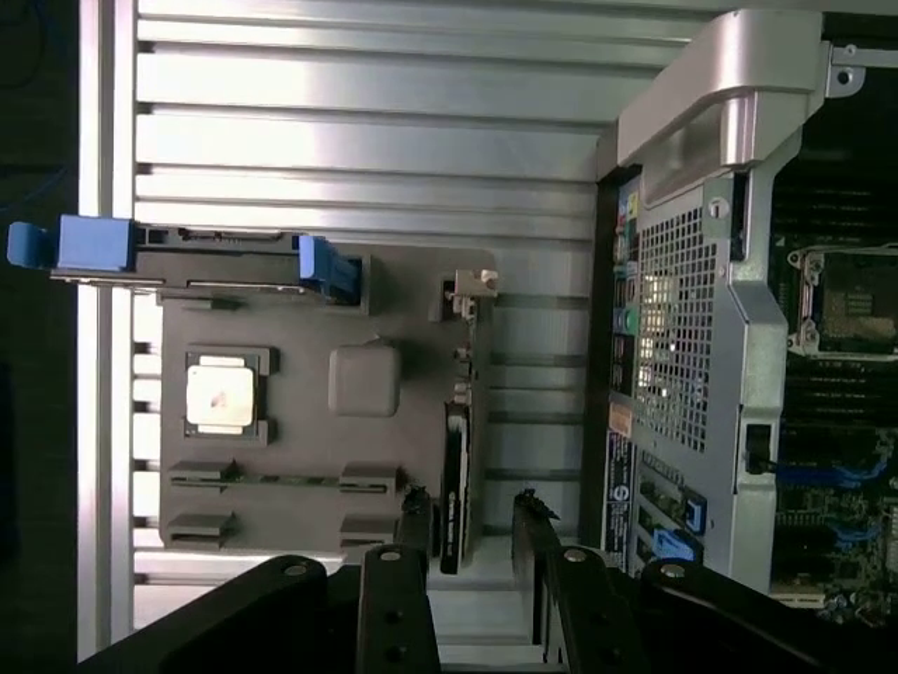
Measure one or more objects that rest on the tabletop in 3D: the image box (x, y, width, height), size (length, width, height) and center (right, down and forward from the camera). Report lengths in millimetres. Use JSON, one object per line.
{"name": "silver computer case", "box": [598, 10, 252, 581], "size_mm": [222, 49, 167], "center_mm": [123, -14, 295]}

